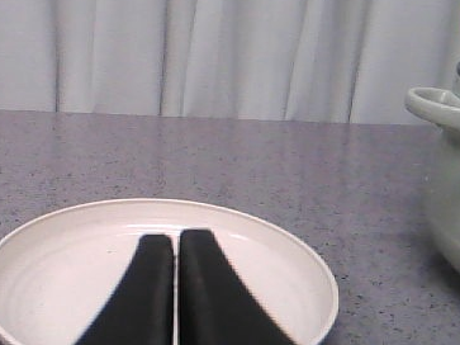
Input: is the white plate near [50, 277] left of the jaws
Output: Yes.
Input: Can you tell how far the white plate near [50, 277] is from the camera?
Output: About 37.6 cm from the camera.
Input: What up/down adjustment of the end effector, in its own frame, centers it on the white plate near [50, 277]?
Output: Nudge it 15.5 cm down.
